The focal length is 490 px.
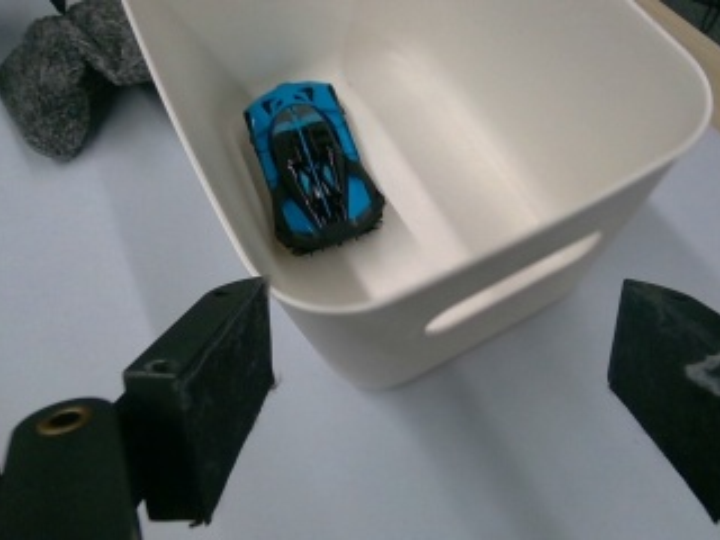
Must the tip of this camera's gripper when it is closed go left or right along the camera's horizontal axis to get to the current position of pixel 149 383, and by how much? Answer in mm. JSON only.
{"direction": "left", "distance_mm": 44}

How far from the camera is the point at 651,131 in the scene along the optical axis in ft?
0.699

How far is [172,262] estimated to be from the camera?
1.094 ft

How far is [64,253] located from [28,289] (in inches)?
1.23

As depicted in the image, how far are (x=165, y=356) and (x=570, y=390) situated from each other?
25.2 cm

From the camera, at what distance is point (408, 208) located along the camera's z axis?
33.1 cm

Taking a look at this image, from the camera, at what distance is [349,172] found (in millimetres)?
308

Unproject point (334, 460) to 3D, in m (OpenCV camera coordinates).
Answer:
(-0.014, 0.104, 0.268)

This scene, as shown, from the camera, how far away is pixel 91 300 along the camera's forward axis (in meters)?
0.327

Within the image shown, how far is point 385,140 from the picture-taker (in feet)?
1.173

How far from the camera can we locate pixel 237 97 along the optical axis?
0.365 m

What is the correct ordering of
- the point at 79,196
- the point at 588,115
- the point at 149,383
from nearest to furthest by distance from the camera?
the point at 149,383, the point at 588,115, the point at 79,196

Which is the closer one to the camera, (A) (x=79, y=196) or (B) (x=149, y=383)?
(B) (x=149, y=383)

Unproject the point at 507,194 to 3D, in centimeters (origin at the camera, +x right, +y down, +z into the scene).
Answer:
(10.0, -5.1, 32.6)

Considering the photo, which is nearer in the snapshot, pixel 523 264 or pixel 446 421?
pixel 523 264

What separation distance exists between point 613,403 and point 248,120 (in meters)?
0.295

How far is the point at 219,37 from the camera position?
1.075ft

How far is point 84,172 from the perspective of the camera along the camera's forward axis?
375 mm

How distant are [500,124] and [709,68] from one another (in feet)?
0.719

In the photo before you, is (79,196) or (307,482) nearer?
(307,482)

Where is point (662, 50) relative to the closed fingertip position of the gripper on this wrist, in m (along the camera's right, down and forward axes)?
(0.107, -0.096, 0.079)

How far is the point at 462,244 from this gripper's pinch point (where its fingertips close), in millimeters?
211

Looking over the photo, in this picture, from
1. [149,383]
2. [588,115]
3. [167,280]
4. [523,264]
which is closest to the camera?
[149,383]

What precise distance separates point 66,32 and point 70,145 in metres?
0.078

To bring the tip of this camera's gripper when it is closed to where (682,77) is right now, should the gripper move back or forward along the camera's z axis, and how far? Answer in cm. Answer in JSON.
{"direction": "forward", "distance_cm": 7.4}

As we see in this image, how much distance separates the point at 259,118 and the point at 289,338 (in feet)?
0.508

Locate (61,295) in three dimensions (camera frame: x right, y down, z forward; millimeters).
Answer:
(-193, 17, 331)
